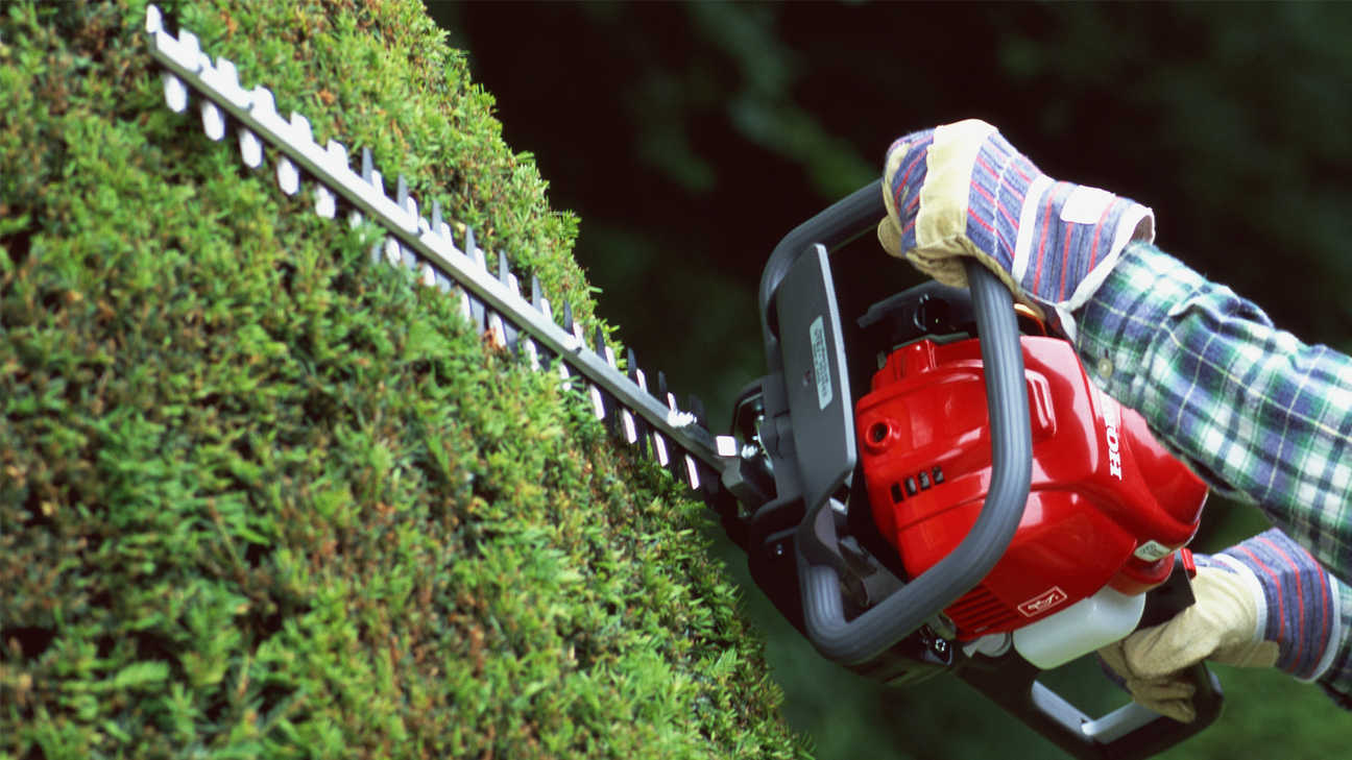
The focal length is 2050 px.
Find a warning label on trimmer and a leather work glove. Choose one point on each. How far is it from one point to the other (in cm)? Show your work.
Warning label on trimmer: at (821, 363), depth: about 123.2 cm
Leather work glove: at (1002, 219), depth: about 117.5 cm
Gap in the image plane: about 12.9 cm
Depth gap = 123.2 - 117.5 = 5.7 cm
Straight-line distance = sqrt(gap in the image plane^2 + depth gap^2) = sqrt(12.9^2 + 5.7^2) = 14.1 cm
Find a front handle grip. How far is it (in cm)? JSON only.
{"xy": [986, 526], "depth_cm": 111.4}
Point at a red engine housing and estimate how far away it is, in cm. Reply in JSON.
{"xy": [1068, 491], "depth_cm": 120.5}
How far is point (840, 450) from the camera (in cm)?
119.3
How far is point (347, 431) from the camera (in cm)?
100.8
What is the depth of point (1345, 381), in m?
1.14
